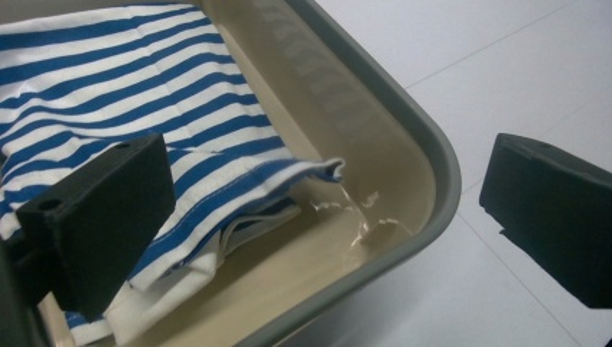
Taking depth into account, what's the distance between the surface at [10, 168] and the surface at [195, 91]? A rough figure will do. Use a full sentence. A straight line from the surface at [10, 168] to the surface at [195, 91] would be 11 cm long.
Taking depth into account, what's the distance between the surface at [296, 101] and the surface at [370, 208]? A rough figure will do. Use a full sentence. A straight line from the surface at [296, 101] to the surface at [370, 208] would be 9 cm long.
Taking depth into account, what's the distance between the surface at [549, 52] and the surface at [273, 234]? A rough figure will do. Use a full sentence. A straight line from the surface at [549, 52] to the surface at [273, 234] would be 31 cm long.
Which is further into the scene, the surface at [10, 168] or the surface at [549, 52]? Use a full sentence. Between the surface at [10, 168] and the surface at [549, 52], the one lying at greater depth is the surface at [549, 52].
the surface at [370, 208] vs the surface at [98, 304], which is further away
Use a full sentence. Of the surface at [370, 208] and the surface at [98, 304], the camera is farther from the surface at [370, 208].
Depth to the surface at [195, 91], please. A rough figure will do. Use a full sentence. Looking through the camera, the surface at [195, 91] is about 20 cm away.
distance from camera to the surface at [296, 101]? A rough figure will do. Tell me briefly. The surface at [296, 101] sits 22 cm from the camera.
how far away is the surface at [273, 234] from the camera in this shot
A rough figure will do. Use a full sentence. Looking through the camera, the surface at [273, 234] is about 19 cm away.
